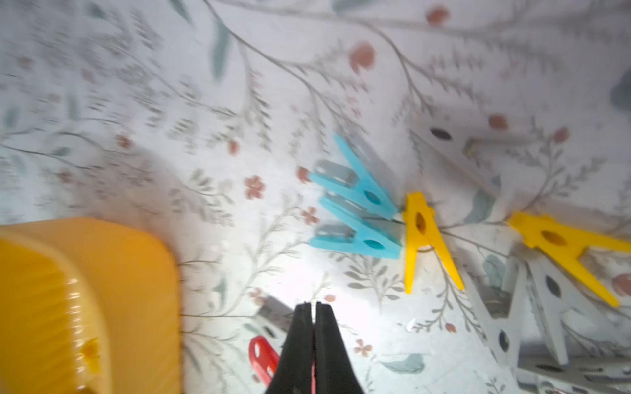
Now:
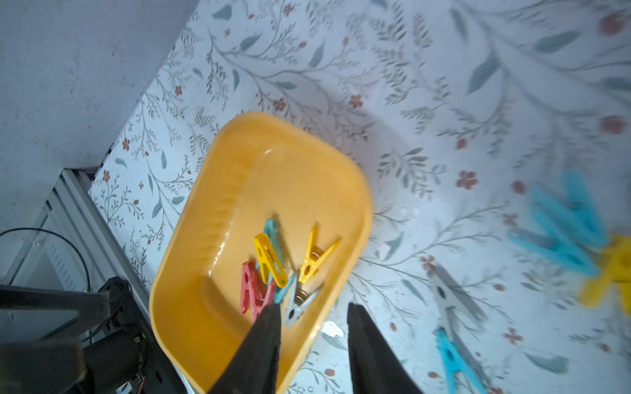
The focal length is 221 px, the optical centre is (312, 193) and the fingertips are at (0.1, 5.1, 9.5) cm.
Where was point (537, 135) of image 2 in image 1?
[296, 103]
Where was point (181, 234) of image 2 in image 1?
out of view
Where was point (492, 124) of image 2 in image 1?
[250, 110]
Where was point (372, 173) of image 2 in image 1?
[170, 216]
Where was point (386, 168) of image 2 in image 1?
[180, 206]
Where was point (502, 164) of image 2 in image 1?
[278, 153]
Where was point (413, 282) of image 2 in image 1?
[253, 323]
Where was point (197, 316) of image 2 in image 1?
out of view
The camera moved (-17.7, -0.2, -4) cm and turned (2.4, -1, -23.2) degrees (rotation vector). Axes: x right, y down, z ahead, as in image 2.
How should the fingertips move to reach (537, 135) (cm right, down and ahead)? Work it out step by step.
Same point in image 1: (296, 103)
Lens distortion: small
Corrected for the turn = (296, 103) rotated by (-2.4, 1, 23.2) degrees = (334, 115)
Disparity in x = 334 - 537 = -203 px
Pixels from centre = 334 - 312 = 22 px
Depth = (focal length * move right - pixels from centre * move ahead) / disparity = (221 * (-17.7) - 22 * (-4)) / (-203) = (-3911.7 - (-88)) / (-203) = -3823.7 / (-203) = 18.8 cm
Right of the camera: about 19.2 cm
Down from the camera: about -4.7 cm
Offset = (right, down, depth) - fingertips = (19.2, -4.7, 18.8) - (0.1, 5.1, 9.5) = (19.1, -9.8, 9.3) cm
Between the fingers? no
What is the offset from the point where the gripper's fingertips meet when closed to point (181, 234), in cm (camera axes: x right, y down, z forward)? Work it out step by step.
Same point in image 1: out of view, so can't triangulate
Estimated depth: about 22.2 cm
Right of the camera: about -13.1 cm
Down from the camera: about 3.8 cm
Offset = (right, down, depth) - fingertips = (-13.1, 3.8, 22.2) - (0.1, 5.1, 9.5) = (-13.2, -1.3, 12.7) cm
Between the fingers? no
